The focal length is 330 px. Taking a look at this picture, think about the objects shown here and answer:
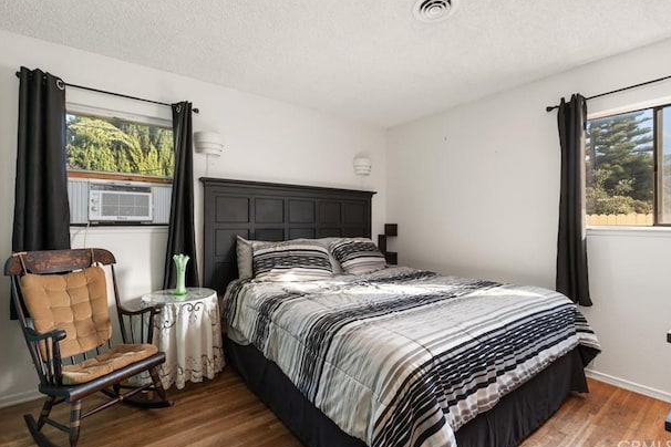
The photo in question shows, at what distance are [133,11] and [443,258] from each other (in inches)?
136

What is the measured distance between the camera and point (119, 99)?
263 cm

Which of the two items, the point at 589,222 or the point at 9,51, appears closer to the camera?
the point at 9,51

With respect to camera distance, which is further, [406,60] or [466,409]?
[406,60]

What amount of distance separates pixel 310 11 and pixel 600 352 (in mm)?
3071

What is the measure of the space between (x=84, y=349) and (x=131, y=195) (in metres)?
1.20

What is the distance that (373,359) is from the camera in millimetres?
1415

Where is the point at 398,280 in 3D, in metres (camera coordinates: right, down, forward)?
(0.55, 0.50, 2.87)

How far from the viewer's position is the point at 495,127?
3.25m

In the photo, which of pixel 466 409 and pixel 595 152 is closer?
pixel 466 409

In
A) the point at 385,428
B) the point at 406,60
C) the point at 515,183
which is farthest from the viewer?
the point at 515,183

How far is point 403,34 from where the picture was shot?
7.36ft

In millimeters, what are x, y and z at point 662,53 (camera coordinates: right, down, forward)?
(2314, -1202, 2309)

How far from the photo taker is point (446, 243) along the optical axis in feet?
12.1

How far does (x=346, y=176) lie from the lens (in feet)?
13.3

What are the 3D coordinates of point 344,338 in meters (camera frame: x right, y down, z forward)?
(0.05, 0.55, 1.59)

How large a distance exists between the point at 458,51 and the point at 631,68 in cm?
129

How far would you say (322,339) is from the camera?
169 centimetres

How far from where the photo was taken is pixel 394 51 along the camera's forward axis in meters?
2.47

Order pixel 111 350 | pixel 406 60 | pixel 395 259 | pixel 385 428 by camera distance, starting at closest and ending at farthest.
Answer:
pixel 385 428 → pixel 111 350 → pixel 406 60 → pixel 395 259

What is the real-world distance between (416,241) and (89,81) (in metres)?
3.53

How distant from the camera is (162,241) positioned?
281 centimetres

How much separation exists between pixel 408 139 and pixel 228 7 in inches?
106
